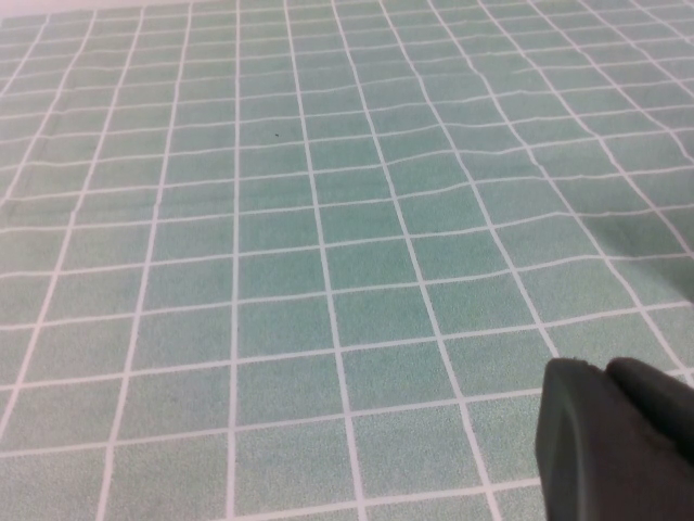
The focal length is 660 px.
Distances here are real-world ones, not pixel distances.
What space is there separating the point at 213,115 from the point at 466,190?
0.207 m

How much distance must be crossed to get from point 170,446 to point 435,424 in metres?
0.108

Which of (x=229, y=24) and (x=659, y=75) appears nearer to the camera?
(x=659, y=75)

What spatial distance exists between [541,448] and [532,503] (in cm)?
14.4

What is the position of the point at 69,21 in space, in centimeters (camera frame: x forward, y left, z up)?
(65.8, 27.1, 25.2)

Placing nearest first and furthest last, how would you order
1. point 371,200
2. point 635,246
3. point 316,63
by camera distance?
point 635,246, point 371,200, point 316,63

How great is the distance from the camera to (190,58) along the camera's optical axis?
1.895 feet

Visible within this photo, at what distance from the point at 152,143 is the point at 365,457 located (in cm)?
29.7

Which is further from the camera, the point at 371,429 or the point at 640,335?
the point at 640,335

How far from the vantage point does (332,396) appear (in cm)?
28.3

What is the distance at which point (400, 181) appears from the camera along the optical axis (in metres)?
0.411

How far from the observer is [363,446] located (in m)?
0.263

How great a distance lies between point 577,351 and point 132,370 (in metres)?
0.200

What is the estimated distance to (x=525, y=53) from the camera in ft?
1.804

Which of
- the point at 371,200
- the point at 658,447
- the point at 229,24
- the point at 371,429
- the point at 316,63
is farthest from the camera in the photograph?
the point at 229,24

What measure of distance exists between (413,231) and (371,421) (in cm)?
13.4

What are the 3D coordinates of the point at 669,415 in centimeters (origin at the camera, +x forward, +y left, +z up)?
(8.9, -4.4, -1.9)

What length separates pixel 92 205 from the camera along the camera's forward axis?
0.405 meters

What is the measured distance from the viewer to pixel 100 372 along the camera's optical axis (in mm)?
299

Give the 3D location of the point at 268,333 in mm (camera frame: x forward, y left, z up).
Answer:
(314, 36, -28)

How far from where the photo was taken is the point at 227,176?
1.398 ft

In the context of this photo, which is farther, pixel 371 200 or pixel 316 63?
pixel 316 63

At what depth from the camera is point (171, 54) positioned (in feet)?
1.915
